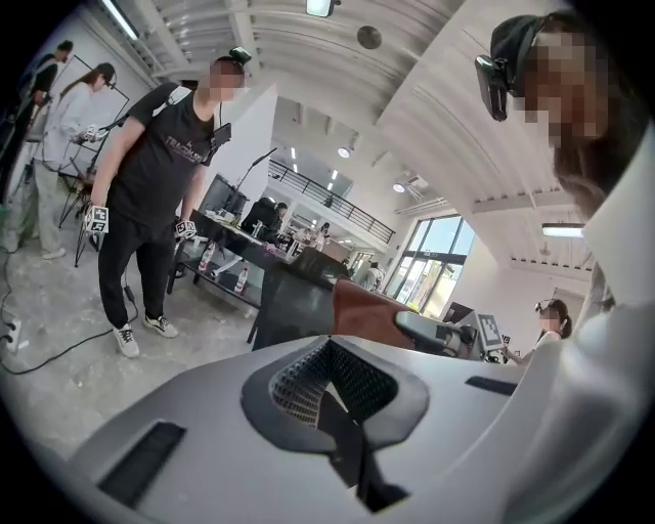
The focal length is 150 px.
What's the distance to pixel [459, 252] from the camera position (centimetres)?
421.6 cm.
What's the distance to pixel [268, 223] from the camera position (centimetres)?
274.3 cm.
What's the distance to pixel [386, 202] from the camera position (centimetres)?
742.0 cm.
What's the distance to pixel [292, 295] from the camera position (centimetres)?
71.9 cm.
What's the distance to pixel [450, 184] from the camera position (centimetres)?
181.6 cm.
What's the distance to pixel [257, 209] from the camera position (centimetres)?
272.3 cm.
